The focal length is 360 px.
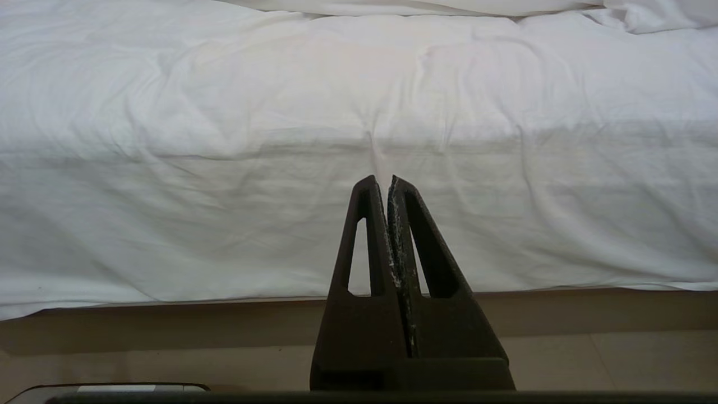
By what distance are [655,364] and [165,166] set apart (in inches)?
37.12

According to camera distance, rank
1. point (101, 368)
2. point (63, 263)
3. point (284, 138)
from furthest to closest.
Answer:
point (101, 368), point (63, 263), point (284, 138)

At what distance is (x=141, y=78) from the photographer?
395mm

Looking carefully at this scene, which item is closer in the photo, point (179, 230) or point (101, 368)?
point (179, 230)

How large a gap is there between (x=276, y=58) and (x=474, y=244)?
0.31 metres

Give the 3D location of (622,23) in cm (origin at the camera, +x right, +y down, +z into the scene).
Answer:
(33.5, -23.0, 45.8)

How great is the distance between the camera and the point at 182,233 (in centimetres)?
42.4

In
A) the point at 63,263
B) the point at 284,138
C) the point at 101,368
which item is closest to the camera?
the point at 284,138

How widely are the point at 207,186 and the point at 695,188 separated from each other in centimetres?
51.8

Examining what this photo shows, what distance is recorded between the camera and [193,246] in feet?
1.43

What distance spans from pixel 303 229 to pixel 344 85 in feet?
0.54

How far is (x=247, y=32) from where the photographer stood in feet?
1.57

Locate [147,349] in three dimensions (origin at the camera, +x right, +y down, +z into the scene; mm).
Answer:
(-444, 305, 760)

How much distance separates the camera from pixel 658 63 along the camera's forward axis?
394 mm

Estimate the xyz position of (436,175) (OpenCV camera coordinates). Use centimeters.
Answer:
(7.9, -3.0, 37.5)

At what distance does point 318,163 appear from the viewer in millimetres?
370

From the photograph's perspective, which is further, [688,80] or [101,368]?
[101,368]

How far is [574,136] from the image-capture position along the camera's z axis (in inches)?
14.25

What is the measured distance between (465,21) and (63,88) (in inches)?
19.37

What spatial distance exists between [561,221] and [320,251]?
276 mm

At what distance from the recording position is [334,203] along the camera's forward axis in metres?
0.40

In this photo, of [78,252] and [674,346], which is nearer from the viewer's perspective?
[78,252]

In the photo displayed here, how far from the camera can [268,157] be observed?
36.9cm
